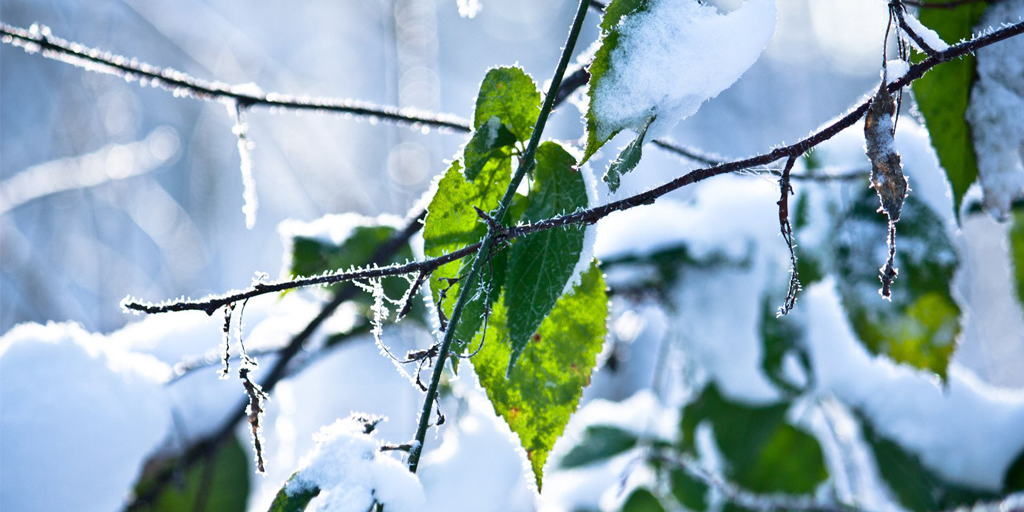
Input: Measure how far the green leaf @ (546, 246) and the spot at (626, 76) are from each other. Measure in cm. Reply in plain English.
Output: The green leaf @ (546, 246) and the spot at (626, 76) sit about 4.8 cm from each other.
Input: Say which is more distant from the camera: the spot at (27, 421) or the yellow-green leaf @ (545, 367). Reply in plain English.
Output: As for the spot at (27, 421) and the yellow-green leaf @ (545, 367), the farther away is the spot at (27, 421).
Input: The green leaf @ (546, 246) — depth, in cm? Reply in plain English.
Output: The range from the camera to the green leaf @ (546, 246) is 20.3 cm.
